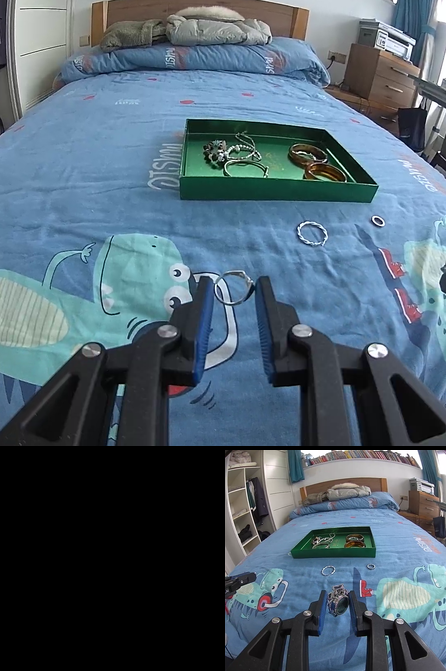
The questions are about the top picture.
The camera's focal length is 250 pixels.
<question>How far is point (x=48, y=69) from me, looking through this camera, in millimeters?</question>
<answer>1132 mm</answer>
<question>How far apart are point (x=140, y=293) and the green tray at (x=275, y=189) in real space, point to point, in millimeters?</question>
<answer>211 mm</answer>
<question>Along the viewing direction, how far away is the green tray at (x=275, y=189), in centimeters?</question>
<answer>33 cm</answer>
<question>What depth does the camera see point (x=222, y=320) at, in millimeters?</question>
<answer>219 mm</answer>
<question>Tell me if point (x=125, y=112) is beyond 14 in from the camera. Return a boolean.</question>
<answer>true</answer>
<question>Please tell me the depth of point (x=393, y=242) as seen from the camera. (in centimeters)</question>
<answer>29 cm</answer>
